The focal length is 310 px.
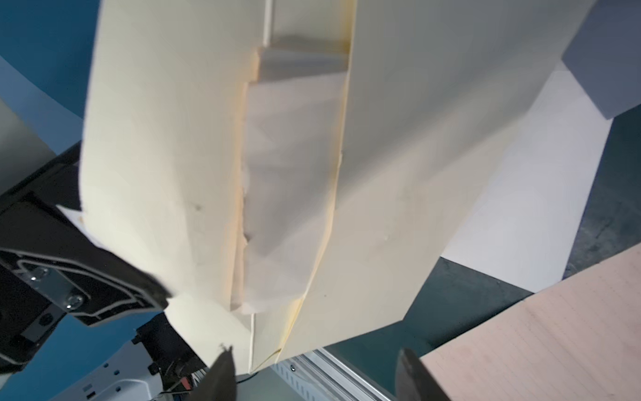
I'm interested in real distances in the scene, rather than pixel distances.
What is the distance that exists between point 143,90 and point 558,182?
209 millimetres

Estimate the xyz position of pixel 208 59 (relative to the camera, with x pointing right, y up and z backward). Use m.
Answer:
(-0.023, 0.027, -0.064)

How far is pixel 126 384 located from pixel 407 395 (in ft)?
1.36

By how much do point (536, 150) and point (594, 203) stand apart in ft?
0.13

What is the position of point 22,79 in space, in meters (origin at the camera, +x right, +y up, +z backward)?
(-0.467, 0.176, -0.470)

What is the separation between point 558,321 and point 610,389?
4.4 cm

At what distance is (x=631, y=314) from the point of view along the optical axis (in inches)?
7.10

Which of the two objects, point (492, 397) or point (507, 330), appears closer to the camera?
point (507, 330)

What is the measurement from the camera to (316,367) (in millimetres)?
422

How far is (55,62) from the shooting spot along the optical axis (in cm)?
48.7

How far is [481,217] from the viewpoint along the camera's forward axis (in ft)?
0.71

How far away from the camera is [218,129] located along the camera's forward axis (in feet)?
0.23

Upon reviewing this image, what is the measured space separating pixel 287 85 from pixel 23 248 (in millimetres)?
124

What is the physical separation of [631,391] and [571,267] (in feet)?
0.25

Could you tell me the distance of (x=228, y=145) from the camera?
0.07 meters

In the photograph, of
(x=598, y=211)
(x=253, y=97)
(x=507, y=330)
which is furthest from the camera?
(x=507, y=330)

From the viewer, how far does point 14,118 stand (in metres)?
0.12

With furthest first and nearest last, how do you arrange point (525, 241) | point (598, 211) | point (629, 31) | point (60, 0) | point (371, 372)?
1. point (60, 0)
2. point (371, 372)
3. point (525, 241)
4. point (598, 211)
5. point (629, 31)

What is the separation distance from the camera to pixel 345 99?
0.08 m

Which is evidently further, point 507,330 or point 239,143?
point 507,330

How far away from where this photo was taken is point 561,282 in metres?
0.20

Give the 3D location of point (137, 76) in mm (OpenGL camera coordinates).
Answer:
(-39, 24, -64)

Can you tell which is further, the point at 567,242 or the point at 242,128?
the point at 567,242
